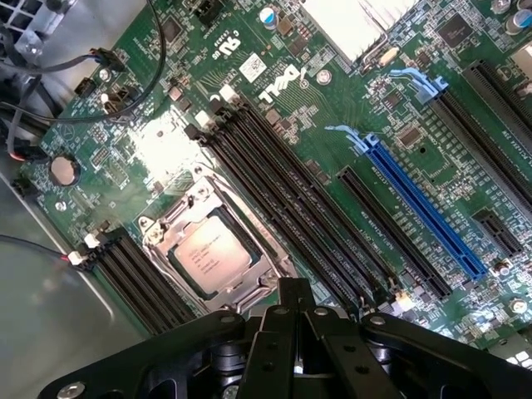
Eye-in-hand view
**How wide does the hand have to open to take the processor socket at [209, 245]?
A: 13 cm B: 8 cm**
B

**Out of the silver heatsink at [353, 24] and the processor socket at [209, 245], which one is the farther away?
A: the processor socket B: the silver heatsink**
A

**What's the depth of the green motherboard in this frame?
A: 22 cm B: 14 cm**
A

